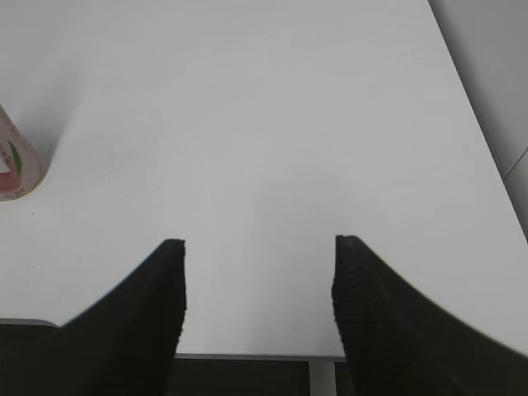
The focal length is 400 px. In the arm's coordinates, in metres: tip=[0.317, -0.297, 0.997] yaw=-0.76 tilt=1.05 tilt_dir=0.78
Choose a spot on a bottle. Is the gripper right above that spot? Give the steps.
Bottle: pixel (21, 175)
Going straight down, the gripper lands at: (243, 393)
Gap right in the picture ≈ -0.217 m
Gap up in the picture ≈ 0.189 m
Picture right, in the arm's axes = (cos(yaw), sin(yaw)) = (cos(-0.76), sin(-0.76)) = (0.725, -0.689)
Picture up, in the arm's axes = (-sin(yaw), cos(yaw)) = (0.689, 0.725)
Move = gap right × picture right + gap up × picture up = -0.217 × (0.725, -0.689) + 0.189 × (0.689, 0.725) = (-0.027, 0.287) m
Goal = tip + move = (0.317, -0.297) + (-0.027, 0.287) = (0.290, -0.010) m
Length of the move = √((-0.027)² + 0.287²) = 0.288 m
Lined up (within 0.02 m)? 0.288 ≥ 0.02, so no
